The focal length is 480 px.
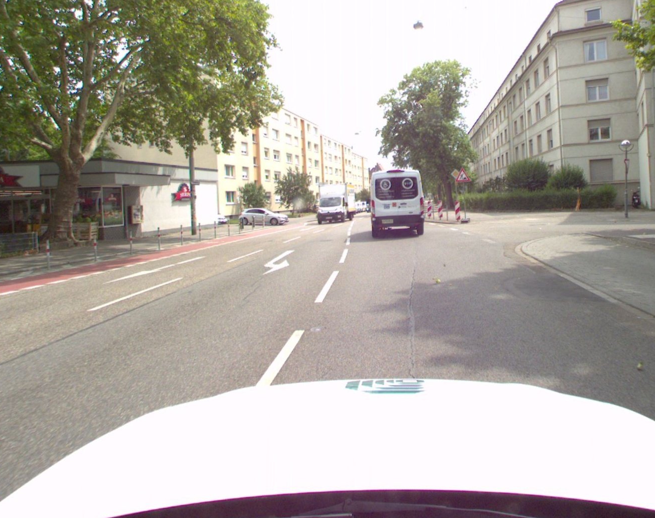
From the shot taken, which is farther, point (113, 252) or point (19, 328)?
point (113, 252)

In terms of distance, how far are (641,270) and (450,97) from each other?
155ft

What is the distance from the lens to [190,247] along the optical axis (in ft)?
69.3

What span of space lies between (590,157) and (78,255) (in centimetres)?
3347

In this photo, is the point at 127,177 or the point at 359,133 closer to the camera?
the point at 127,177

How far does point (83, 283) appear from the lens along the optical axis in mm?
11223

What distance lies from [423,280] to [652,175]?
23.7 m

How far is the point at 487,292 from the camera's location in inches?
292

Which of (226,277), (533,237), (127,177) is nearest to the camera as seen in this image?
(226,277)

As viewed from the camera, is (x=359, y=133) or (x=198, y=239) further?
(x=359, y=133)

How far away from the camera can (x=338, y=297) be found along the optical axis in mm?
7556

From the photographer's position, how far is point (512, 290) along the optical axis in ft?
24.6

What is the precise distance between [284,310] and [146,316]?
6.01 ft

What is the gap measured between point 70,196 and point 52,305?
15867 mm

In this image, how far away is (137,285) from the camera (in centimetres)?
1009

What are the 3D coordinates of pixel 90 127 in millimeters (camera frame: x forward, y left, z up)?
(29317, 13744, 7693)

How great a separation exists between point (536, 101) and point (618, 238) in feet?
114

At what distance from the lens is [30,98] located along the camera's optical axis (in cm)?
1576

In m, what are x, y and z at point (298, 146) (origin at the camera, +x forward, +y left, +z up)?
(72.80, 4.16, 16.94)

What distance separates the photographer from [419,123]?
172ft

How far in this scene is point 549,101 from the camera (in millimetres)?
38854

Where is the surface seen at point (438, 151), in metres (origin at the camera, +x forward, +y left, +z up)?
(50.32, -12.07, 11.39)

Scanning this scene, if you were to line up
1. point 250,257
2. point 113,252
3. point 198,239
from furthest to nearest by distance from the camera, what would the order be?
point 198,239 > point 113,252 > point 250,257
